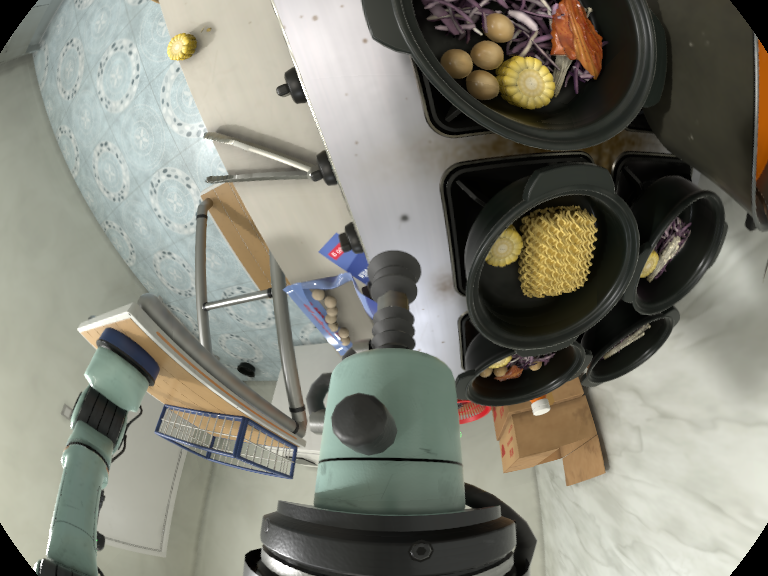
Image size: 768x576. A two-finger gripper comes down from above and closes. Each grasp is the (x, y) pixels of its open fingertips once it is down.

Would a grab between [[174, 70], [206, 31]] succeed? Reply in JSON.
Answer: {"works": true}

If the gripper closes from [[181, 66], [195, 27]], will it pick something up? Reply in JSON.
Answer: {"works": true}

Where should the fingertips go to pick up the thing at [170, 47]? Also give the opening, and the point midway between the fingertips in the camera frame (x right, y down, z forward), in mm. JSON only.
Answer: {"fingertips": [[181, 66], [190, 27]], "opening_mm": 63, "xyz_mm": [-285, -347, 200]}

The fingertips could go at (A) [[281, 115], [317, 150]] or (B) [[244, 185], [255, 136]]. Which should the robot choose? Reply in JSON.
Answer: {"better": "B", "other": "misses"}

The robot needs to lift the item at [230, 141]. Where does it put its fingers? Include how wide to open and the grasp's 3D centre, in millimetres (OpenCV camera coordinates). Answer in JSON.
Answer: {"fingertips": [[249, 185], [262, 137]], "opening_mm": 83, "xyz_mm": [-193, -188, 345]}

